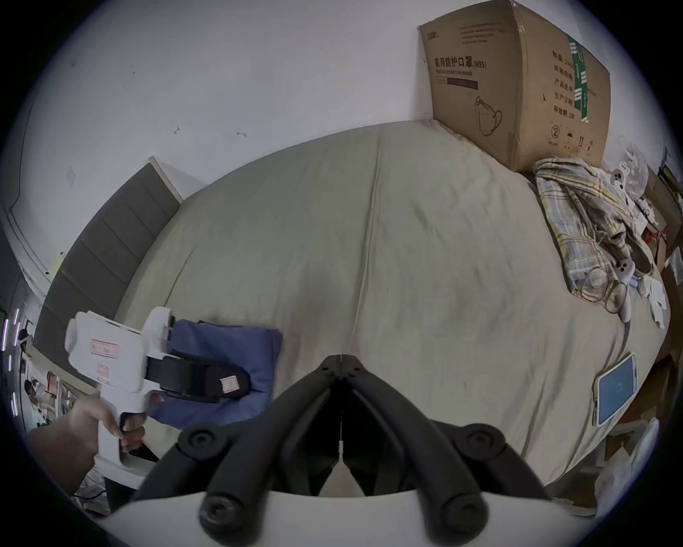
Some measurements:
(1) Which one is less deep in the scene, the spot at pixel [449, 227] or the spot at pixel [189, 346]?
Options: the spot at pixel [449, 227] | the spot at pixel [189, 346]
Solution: the spot at pixel [189, 346]
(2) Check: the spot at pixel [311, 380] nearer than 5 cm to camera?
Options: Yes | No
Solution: No
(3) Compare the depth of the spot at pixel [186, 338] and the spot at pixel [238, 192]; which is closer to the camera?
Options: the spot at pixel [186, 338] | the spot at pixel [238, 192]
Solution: the spot at pixel [186, 338]
